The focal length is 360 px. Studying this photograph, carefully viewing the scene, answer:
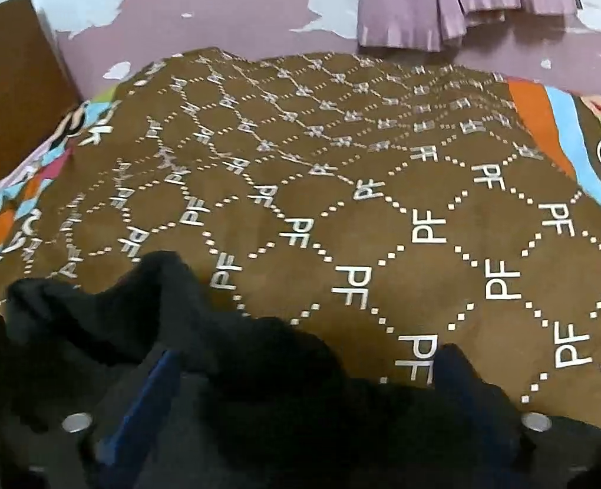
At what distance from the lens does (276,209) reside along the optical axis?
0.330m

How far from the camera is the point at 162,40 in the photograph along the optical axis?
84.8 cm

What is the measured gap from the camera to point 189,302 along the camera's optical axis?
0.175 metres

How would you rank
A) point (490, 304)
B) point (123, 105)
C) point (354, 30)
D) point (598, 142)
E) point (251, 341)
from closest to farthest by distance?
point (251, 341) < point (490, 304) < point (598, 142) < point (123, 105) < point (354, 30)

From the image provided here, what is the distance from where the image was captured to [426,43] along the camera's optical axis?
0.627 meters

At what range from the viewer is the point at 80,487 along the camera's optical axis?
0.045 m

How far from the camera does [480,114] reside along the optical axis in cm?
36.1

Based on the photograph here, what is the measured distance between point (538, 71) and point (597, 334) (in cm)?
75.5

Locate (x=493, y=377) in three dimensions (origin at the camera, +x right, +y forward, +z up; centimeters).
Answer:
(11.4, 18.2, -7.9)

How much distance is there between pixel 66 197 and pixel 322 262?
1.359 ft

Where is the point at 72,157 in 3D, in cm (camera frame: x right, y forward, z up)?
(-42.3, 56.0, 16.2)

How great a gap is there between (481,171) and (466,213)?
1.93 inches

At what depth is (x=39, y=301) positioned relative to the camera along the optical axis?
0.523 ft

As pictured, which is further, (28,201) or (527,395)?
(28,201)

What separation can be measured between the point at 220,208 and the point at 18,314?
0.211m

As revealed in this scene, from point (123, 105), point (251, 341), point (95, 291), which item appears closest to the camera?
point (251, 341)

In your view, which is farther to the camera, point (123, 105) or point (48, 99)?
point (48, 99)

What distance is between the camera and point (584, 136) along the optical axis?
437mm

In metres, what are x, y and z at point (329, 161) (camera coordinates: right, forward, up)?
(0.031, 0.383, 0.089)

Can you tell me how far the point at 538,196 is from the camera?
239 millimetres

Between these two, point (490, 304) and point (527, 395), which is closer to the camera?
point (527, 395)

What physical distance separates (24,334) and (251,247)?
191 millimetres

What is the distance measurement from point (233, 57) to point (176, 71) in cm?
15.2
